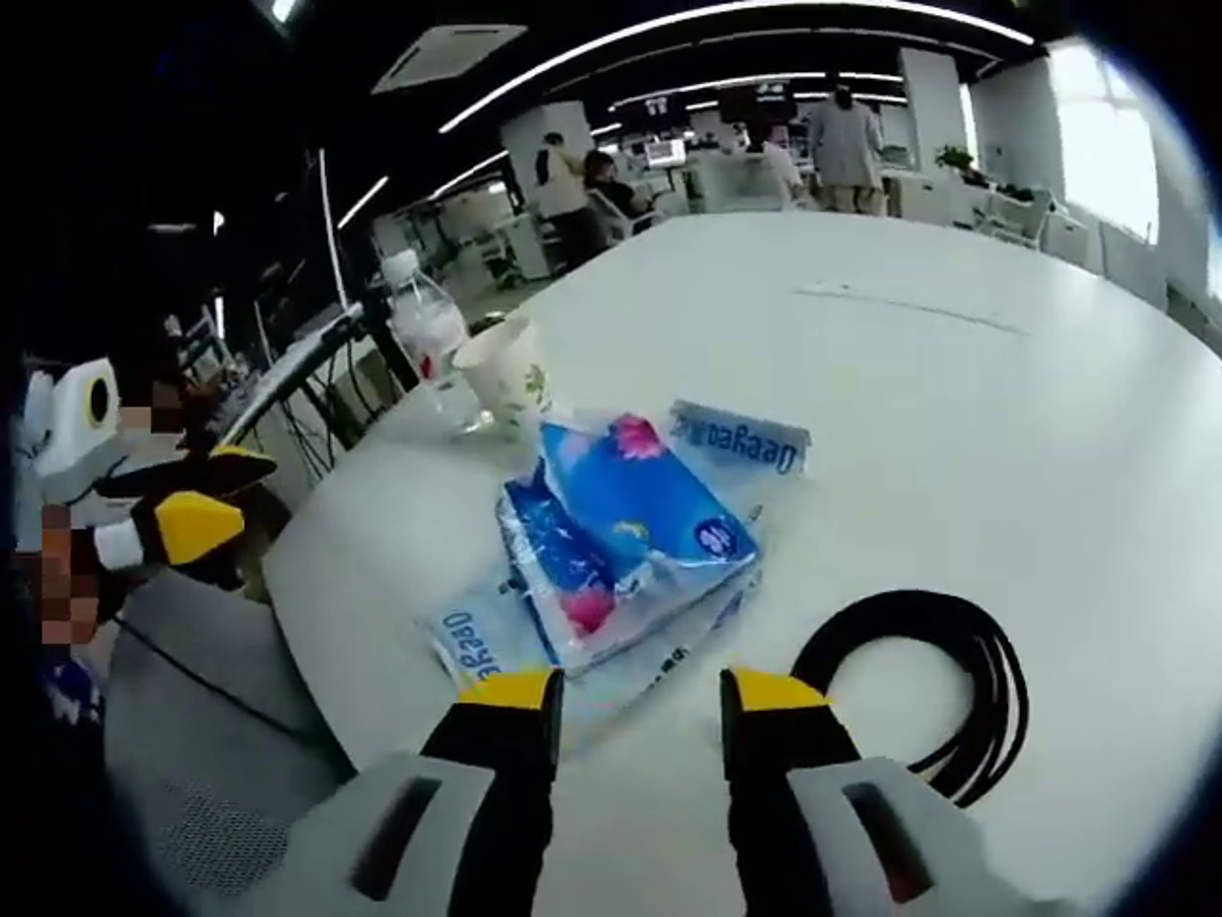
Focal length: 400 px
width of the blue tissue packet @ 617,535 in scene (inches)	4.3
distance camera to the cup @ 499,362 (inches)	10.4
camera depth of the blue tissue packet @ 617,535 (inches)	7.1
